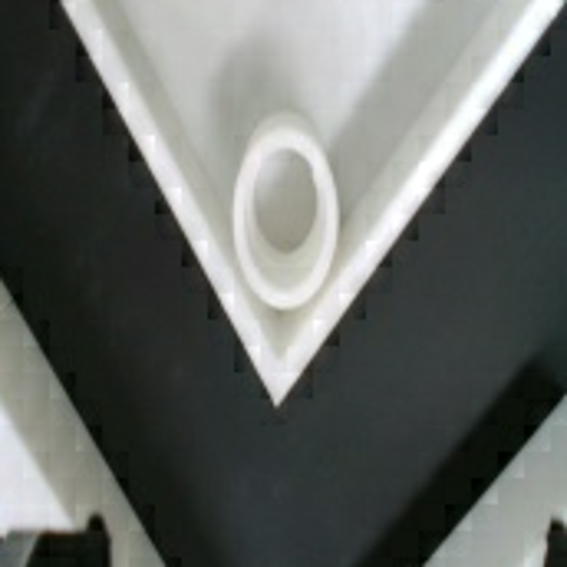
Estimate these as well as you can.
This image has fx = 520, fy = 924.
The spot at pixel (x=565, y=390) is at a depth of 0.202 m.
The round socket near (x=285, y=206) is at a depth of 0.188 m.
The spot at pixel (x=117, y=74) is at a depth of 0.150 m.
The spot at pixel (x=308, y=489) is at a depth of 0.207 m.
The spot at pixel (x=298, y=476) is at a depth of 0.206 m.
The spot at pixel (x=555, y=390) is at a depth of 0.202 m.
